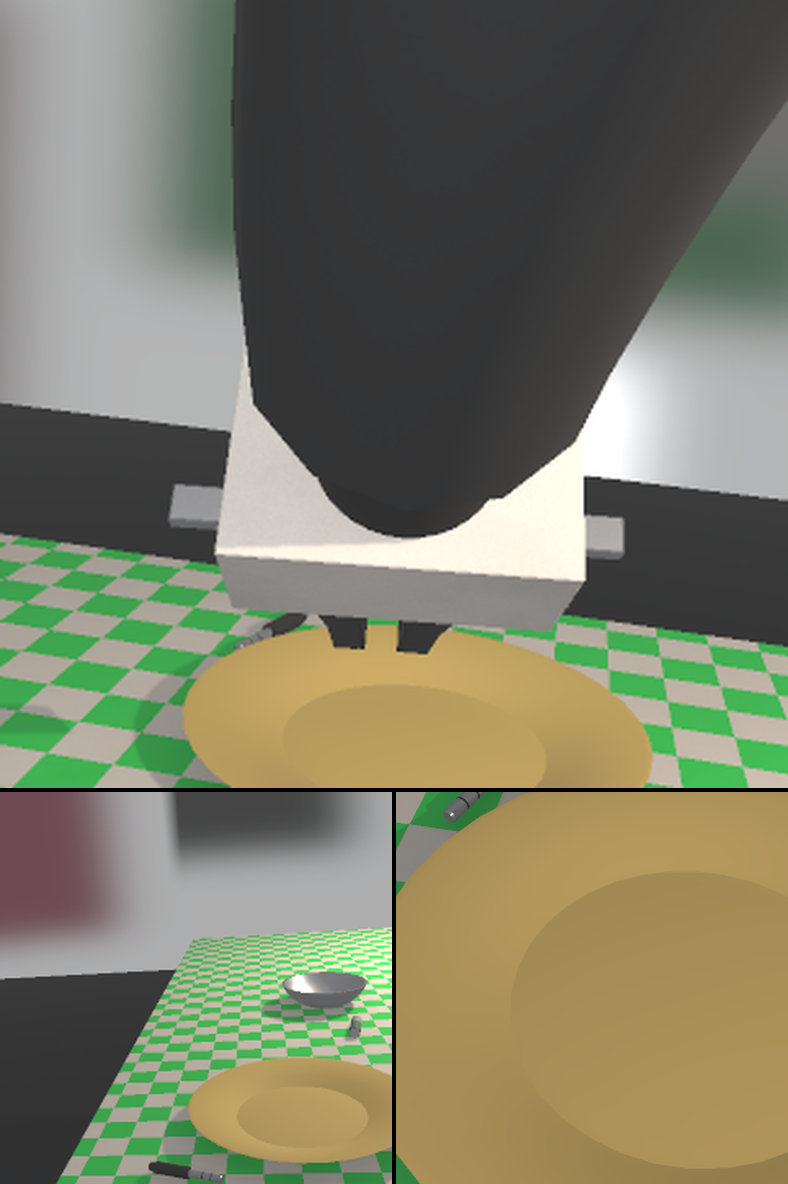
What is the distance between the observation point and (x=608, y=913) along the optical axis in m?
0.322

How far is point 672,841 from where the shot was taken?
1.113 ft

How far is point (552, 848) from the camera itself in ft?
1.093

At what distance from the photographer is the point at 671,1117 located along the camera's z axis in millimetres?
269

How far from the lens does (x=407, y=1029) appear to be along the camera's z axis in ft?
0.912

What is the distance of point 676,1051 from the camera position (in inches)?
11.20

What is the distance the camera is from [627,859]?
0.336m

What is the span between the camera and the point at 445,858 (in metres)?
0.321
